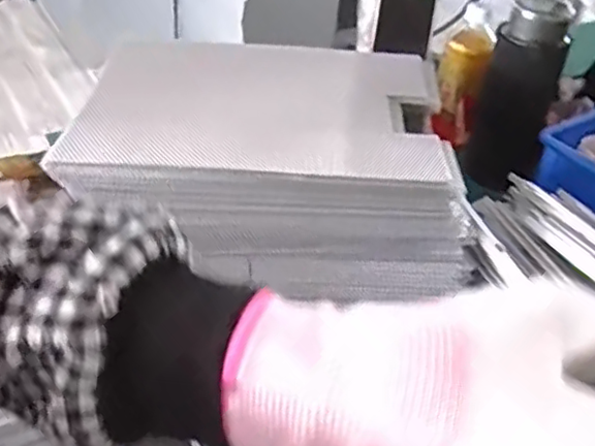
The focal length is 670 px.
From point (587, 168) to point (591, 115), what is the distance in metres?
0.138

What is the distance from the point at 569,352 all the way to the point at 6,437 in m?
0.574

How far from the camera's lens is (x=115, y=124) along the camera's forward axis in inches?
24.94

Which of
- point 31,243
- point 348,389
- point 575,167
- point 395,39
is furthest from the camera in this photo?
point 395,39

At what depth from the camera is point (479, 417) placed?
7.38 inches

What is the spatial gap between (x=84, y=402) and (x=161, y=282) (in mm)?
43

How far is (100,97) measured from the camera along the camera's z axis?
61.3 centimetres

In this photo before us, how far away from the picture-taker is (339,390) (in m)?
0.187

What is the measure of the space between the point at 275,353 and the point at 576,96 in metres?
0.803

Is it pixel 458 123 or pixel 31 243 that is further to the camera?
pixel 458 123

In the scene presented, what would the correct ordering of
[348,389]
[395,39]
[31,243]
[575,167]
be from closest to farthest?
[348,389], [31,243], [575,167], [395,39]

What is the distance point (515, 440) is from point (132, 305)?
0.117m

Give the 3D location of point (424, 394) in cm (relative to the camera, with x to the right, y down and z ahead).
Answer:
(3.5, 4.7, 18.5)

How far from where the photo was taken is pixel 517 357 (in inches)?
7.67

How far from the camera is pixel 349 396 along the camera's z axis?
18.7 centimetres

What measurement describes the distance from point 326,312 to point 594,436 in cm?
8.4

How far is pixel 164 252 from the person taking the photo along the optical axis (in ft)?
0.714

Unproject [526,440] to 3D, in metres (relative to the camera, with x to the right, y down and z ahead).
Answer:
(0.064, 0.061, 0.190)

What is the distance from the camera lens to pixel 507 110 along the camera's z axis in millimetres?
788

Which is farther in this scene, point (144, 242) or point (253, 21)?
point (253, 21)

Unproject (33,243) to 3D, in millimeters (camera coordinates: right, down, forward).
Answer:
(-83, 6, 208)

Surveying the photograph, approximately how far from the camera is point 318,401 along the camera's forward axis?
0.617 feet

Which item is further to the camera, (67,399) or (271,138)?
(271,138)
